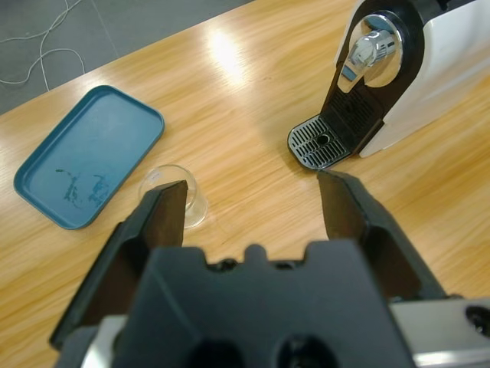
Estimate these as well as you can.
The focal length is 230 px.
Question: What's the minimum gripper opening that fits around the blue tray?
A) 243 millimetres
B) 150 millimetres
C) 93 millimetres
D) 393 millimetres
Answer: A) 243 millimetres

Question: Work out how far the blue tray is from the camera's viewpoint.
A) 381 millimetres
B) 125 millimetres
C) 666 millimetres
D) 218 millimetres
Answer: A) 381 millimetres

